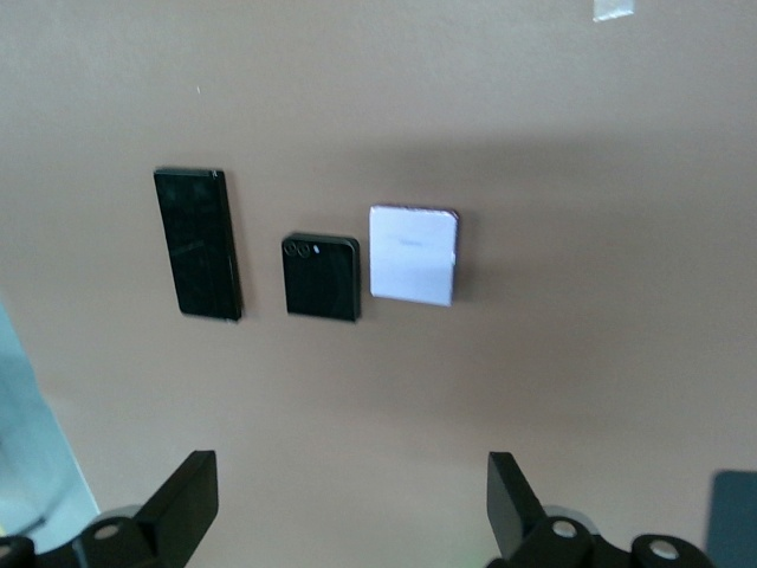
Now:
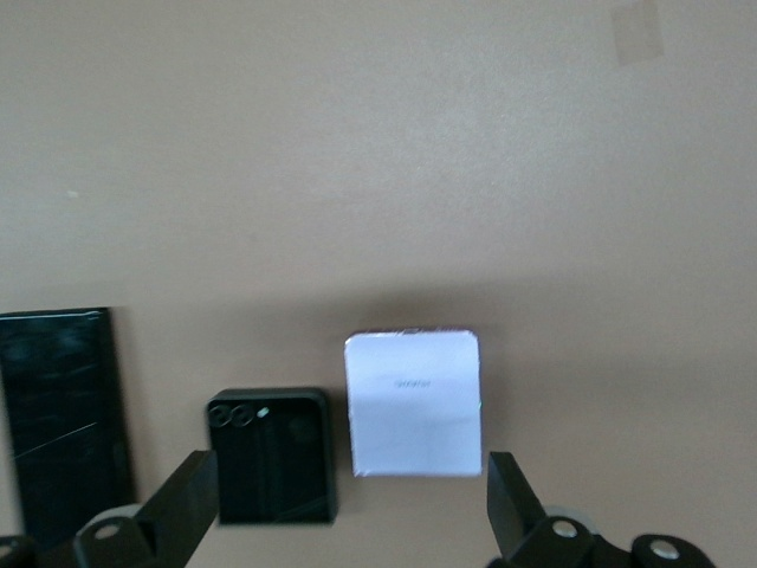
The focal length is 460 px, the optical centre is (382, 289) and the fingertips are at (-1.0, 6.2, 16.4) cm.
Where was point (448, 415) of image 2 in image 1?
[432, 266]
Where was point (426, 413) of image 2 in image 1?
[418, 263]
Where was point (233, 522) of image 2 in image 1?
[297, 313]
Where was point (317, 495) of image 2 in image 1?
[348, 304]
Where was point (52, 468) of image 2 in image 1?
[192, 266]
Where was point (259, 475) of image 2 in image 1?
[313, 287]
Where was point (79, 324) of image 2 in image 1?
[206, 181]
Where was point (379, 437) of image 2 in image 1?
[387, 274]
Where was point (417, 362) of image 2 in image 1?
[415, 230]
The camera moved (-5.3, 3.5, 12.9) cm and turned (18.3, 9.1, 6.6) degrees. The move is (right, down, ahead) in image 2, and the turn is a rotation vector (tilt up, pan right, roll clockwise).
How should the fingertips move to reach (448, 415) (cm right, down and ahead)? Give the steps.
Match in image 1: (432, 266)
Lens distortion: small
Corrected for the turn = (432, 266) rotated by (-18.3, -9.1, -6.6) degrees = (364, 414)
Parallax in x = 364 - 448 = -84 px
Pixels from centre = 364 - 382 = -18 px
Depth = (focal length * move right - pixels from centre * move ahead) / parallax = (460 * (-5.3) - (-18) * 12.9) / (-84) = (-2438 - (-232.2)) / (-84) = -2205.8 / (-84) = 26.3 cm
Right of the camera = (x - centre x) * depth / focal length = (448 - 382) * 26.3 / 460 = 3.8 cm
Down from the camera = (y - centre y) * depth / focal length = (415 - 289) * 26.3 / 460 = 7.2 cm
From the fingertips = (right, down, depth) - fingertips = (3.8, 7.2, 26.3) - (-1.0, 6.2, 16.4) = (4.8, 1.0, 9.9) cm
Is that point where the fingertips would close? no
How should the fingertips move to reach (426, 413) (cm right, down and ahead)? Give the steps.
Match in image 1: (418, 263)
Lens distortion: small
Corrected for the turn = (418, 263) rotated by (-18.3, -9.1, -6.6) degrees = (350, 413)
Parallax in x = 350 - 426 = -76 px
Pixels from centre = 350 - 382 = -32 px
Depth = (focal length * move right - pixels from centre * move ahead) / parallax = (460 * (-5.3) - (-32) * 12.9) / (-76) = (-2438 - (-412.8)) / (-76) = -2025.2 / (-76) = 26.6 cm
Right of the camera = (x - centre x) * depth / focal length = (426 - 382) * 26.6 / 460 = 2.5 cm
Down from the camera = (y - centre y) * depth / focal length = (413 - 289) * 26.6 / 460 = 7.2 cm
From the fingertips = (right, down, depth) - fingertips = (2.5, 7.2, 26.6) - (-1.0, 6.2, 16.4) = (3.5, 1.0, 10.2) cm
Is that point where the fingertips would close? no
